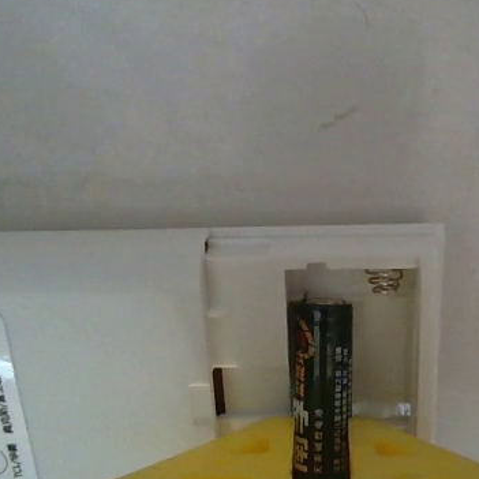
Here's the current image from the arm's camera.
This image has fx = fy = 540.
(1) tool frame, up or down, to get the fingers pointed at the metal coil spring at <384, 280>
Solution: up
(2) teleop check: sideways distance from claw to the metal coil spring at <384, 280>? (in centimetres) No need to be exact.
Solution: 1 centimetre right
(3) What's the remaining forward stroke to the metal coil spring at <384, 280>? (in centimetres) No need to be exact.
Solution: 1 centimetre
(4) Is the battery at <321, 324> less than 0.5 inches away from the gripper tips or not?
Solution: nope
